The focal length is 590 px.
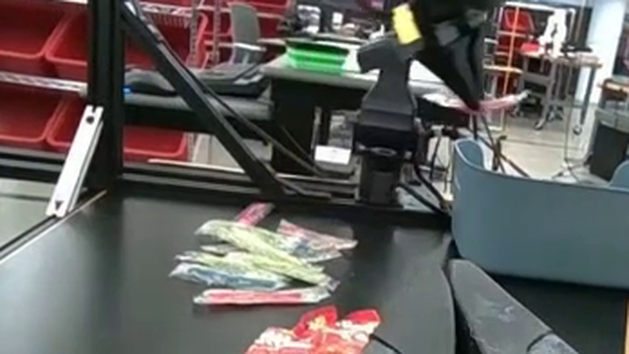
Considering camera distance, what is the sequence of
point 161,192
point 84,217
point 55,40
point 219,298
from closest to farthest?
point 219,298, point 84,217, point 161,192, point 55,40

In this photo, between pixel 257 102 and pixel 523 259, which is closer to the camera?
pixel 523 259

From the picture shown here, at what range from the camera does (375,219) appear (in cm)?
77.9

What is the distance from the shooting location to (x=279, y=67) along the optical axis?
1176 mm

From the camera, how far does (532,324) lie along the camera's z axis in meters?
0.076

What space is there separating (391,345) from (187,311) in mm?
444

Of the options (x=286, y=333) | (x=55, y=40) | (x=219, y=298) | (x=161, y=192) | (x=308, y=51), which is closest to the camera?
(x=286, y=333)

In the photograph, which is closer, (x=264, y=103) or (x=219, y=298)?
(x=219, y=298)

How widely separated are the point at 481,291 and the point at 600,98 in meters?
5.852

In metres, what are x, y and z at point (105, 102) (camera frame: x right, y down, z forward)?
(-0.258, -0.093, 0.767)

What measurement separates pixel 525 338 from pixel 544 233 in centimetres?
56.7

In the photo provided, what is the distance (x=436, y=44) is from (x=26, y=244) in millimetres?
438

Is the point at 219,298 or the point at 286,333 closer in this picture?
the point at 286,333

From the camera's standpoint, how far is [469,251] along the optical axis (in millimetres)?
631

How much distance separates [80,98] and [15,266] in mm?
2200

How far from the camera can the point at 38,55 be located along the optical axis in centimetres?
250.0

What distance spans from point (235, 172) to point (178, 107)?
34.2 cm

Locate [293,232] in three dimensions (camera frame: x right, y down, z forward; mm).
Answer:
(-22, 65, 700)

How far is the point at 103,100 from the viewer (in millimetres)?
766

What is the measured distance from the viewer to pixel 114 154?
78.9cm

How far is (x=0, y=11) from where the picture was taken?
2592mm

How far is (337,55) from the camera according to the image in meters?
1.195

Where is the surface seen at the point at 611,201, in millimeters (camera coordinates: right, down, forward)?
(305, 25, 572)
